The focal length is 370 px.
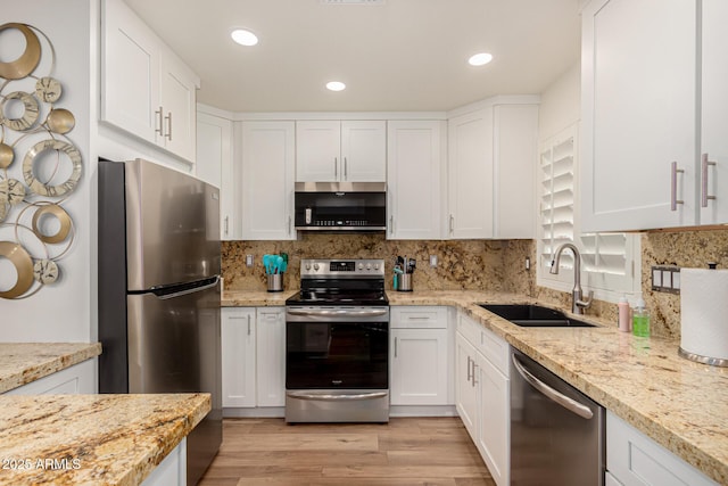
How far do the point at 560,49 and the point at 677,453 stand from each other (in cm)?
211

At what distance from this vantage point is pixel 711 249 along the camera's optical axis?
1341 mm

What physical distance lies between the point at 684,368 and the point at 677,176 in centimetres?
59

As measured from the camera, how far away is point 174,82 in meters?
2.17

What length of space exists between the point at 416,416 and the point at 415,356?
464 millimetres

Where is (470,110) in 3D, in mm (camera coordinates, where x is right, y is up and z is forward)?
(850, 1055, 2967)

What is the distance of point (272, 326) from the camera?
9.20 ft

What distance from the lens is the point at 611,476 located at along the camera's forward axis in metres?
0.99

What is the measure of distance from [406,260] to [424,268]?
0.28 meters

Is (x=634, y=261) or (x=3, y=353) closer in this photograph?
(x=3, y=353)

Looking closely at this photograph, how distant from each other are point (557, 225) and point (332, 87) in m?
1.80

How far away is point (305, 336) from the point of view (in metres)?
2.69

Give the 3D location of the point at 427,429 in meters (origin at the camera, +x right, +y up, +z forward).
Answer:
(0.45, -1.33, 2.64)

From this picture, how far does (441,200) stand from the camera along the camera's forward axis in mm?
3150

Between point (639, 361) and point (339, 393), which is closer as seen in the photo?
point (639, 361)

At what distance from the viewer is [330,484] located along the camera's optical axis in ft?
6.66

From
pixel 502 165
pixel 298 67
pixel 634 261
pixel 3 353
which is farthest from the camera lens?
pixel 502 165

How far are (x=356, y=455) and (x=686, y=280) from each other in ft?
6.41

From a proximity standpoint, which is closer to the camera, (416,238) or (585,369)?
(585,369)

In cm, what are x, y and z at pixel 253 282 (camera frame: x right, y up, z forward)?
(-102, -37, 340)

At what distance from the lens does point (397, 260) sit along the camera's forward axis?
3283 mm

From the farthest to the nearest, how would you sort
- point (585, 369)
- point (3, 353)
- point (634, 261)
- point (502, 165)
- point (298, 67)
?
point (502, 165) → point (298, 67) → point (634, 261) → point (3, 353) → point (585, 369)

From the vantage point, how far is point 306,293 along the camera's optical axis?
10.2 ft
